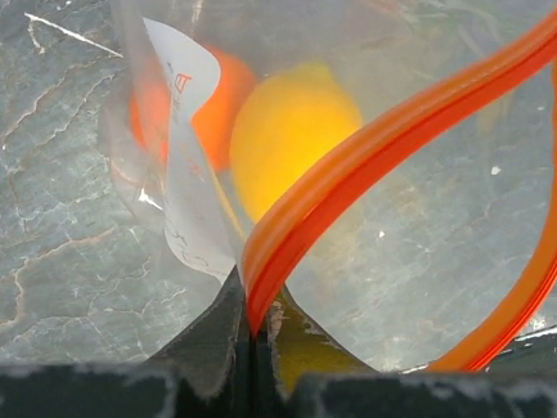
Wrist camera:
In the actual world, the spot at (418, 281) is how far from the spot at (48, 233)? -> 0.279 m
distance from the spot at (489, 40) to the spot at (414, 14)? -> 0.055 m
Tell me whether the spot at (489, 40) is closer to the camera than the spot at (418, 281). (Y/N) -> Y
